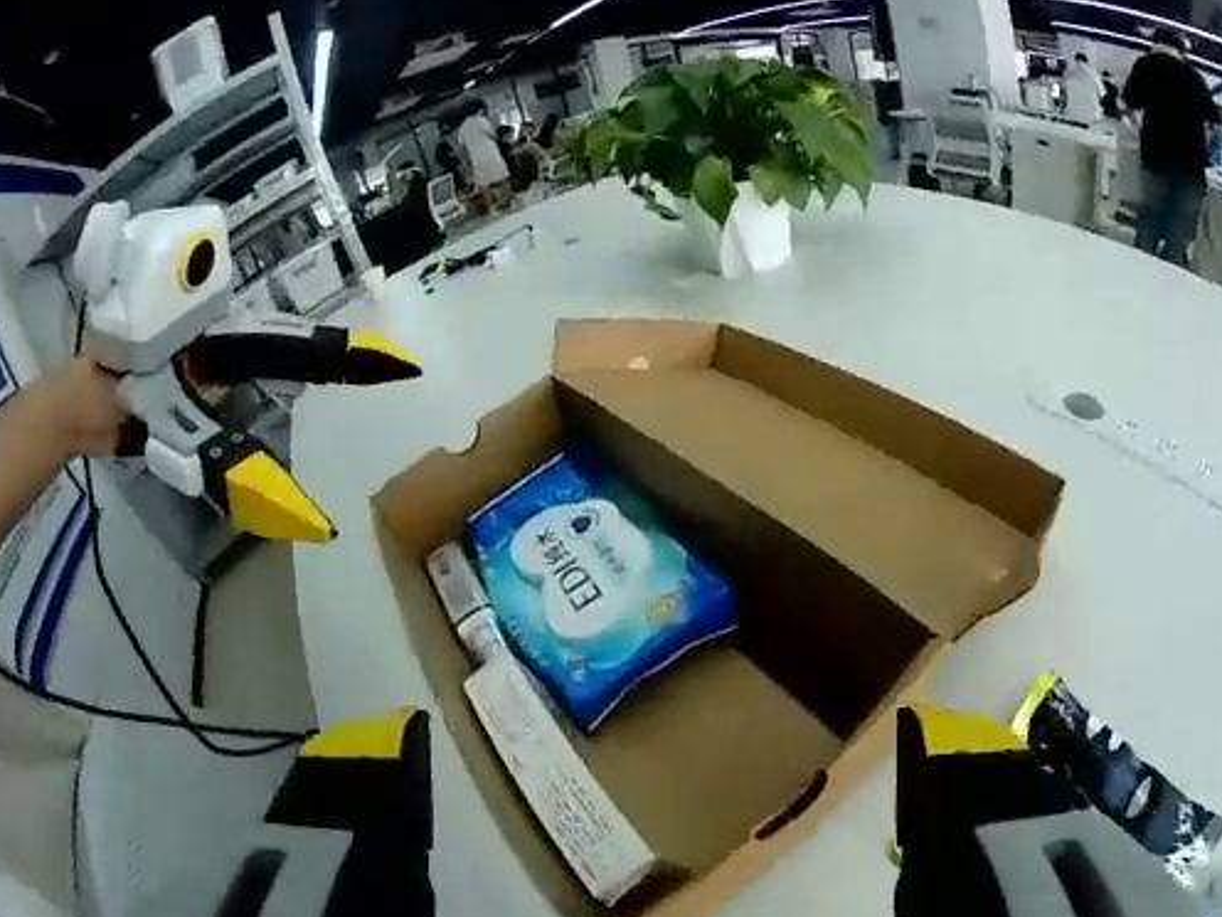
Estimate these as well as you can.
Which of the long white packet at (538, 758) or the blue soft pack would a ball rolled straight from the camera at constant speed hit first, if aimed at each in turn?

the long white packet

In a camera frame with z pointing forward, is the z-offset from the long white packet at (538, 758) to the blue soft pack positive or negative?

positive

